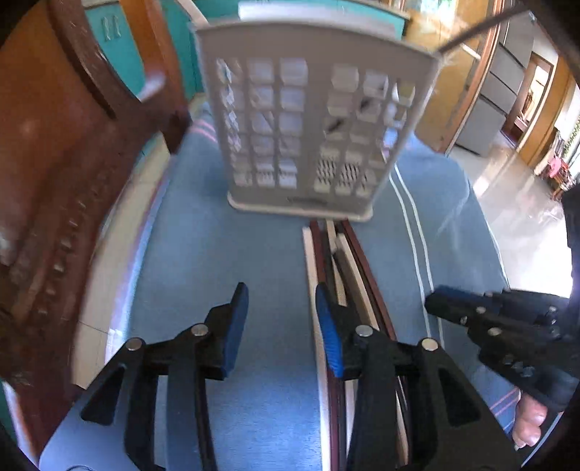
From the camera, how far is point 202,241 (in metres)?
0.166

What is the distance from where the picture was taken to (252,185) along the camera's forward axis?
152mm

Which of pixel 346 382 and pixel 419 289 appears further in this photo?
pixel 419 289

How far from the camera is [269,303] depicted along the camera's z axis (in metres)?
0.148

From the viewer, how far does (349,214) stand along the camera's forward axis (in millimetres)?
174

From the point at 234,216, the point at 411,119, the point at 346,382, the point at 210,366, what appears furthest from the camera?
the point at 234,216

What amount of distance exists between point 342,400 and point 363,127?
16.6cm

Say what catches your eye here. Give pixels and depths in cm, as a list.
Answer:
- blue cloth (225,253): 16.4 cm
- white slotted utensil holder (311,119): 10.8 cm

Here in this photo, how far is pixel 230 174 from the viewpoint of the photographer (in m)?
0.146

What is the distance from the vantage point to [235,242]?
0.558 feet

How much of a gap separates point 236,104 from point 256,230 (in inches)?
3.94

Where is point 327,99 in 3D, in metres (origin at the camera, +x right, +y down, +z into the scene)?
(0.019, -0.069, 0.097)

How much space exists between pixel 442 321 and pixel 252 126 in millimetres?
204

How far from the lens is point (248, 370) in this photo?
0.397ft

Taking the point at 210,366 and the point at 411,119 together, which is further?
the point at 411,119

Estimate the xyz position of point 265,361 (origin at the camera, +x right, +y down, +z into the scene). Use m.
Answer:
(-0.015, 0.080, 0.126)

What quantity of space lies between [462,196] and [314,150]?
0.218 meters

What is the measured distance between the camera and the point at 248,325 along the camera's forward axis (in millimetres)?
137
